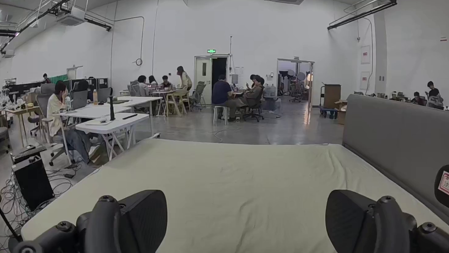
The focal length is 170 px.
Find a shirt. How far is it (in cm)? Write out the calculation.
Position in the image: (220, 90)
Opposite edges: (219, 104), (223, 81)
Size in the image = sqrt((223 - 219)^2 + (104 - 81)^2) = 23 px
Physical size: about 56.5 cm
Depth = focal length * physical size / size in the image = 170 * 56.5 / 23 = 417.6 cm
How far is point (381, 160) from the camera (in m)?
0.978
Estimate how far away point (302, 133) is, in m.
3.829
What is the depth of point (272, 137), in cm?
350.4
